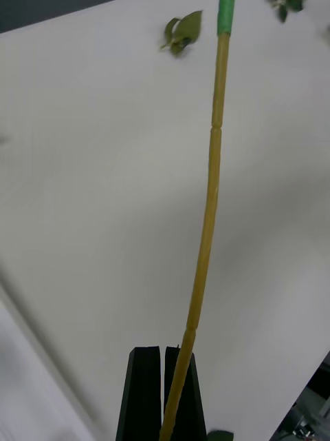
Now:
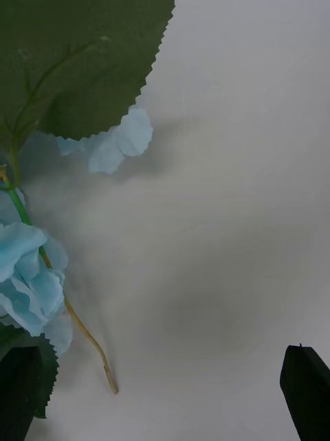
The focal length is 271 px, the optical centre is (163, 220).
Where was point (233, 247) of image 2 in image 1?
[194, 270]
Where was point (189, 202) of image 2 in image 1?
[163, 247]
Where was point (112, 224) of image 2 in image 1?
[123, 265]
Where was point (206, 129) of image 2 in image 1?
[165, 207]
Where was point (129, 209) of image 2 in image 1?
[131, 255]
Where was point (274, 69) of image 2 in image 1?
[193, 174]
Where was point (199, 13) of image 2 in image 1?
[151, 155]
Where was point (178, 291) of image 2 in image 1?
[167, 301]
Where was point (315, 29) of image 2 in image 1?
[208, 154]
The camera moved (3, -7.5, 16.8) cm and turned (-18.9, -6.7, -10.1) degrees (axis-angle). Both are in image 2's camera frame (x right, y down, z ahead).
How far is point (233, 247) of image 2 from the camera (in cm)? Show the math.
Same point in image 1: (194, 270)
Lens distortion: small
Corrected for the turn = (194, 270) rotated by (18.9, 6.7, 10.1) degrees = (225, 188)
Parallax in y = 188 - 247 = -59 px
Pixels from centre = 188 - 220 = -32 px
Depth = (focal length · move down - pixels from centre · move ahead) / parallax = (271 · (-7.5) - (-32) · 16.8) / (-59) = (-2032.5 - (-537.6)) / (-59) = -1494.9 / (-59) = 25.3 cm
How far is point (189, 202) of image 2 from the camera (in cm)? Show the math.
Same point in image 1: (163, 247)
Lens distortion: small
Corrected for the turn = (163, 247) rotated by (18.9, 6.7, 10.1) degrees = (199, 159)
Parallax in y = 159 - 202 = -43 px
Pixels from centre = 159 - 220 = -61 px
Depth = (focal length · move down - pixels from centre · move ahead) / parallax = (271 · (-7.5) - (-61) · 16.8) / (-43) = (-2032.5 - (-1024.8)) / (-43) = -1007.7 / (-43) = 23.4 cm
